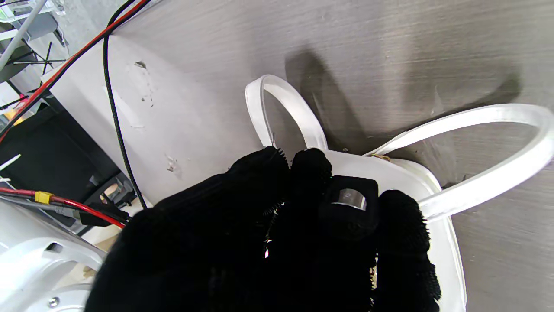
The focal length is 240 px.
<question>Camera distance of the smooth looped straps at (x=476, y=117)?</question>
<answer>136mm from the camera.</answer>
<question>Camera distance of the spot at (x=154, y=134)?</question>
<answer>475mm from the camera.</answer>
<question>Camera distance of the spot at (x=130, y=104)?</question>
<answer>443mm from the camera.</answer>
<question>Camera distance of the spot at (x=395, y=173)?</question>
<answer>166mm from the camera.</answer>
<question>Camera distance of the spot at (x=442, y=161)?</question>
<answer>169mm from the camera.</answer>
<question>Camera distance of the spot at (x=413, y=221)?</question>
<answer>91mm from the camera.</answer>
